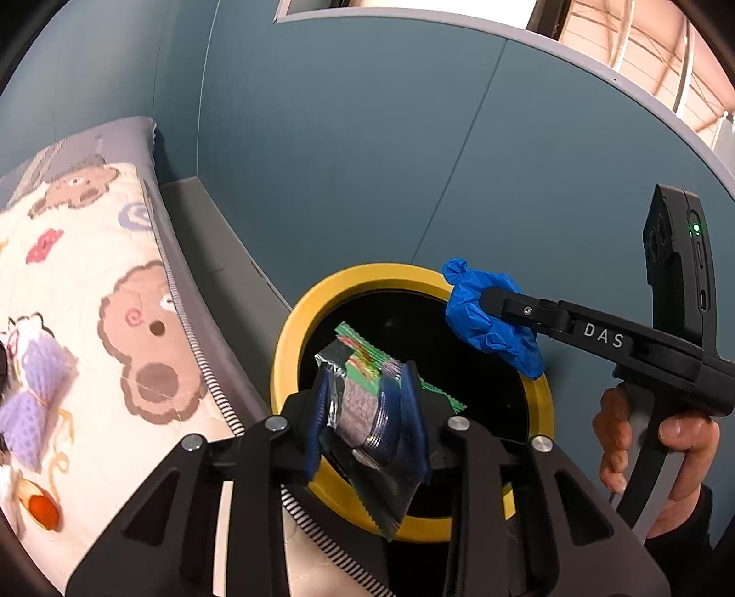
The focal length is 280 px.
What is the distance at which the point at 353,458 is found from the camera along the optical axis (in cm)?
8.8

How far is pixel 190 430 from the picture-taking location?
15.8 centimetres

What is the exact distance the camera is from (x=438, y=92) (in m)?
0.325

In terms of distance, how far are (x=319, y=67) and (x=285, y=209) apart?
1.299 ft

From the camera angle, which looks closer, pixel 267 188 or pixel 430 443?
pixel 430 443

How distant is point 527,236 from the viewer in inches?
12.80

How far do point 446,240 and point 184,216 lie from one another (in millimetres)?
1249

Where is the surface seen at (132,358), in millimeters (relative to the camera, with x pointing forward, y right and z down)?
(173, -202, 51)

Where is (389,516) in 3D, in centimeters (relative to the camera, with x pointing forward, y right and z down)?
(8.1, 0.8, 8.1)

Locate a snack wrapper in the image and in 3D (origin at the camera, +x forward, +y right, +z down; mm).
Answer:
(367,404), at (99, -1, 39)

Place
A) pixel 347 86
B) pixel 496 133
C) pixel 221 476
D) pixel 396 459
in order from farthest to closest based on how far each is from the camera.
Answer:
pixel 347 86 > pixel 496 133 > pixel 396 459 > pixel 221 476

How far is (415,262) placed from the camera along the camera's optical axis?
0.483m

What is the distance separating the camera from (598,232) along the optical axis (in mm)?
249

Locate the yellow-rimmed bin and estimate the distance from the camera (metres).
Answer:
(285, 348), 0.199 metres

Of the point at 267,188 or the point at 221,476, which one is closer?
the point at 221,476

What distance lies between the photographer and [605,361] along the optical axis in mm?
279

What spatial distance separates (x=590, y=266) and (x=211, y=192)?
4.996 ft

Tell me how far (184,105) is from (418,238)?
150.0 cm

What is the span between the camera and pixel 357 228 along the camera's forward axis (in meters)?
0.556
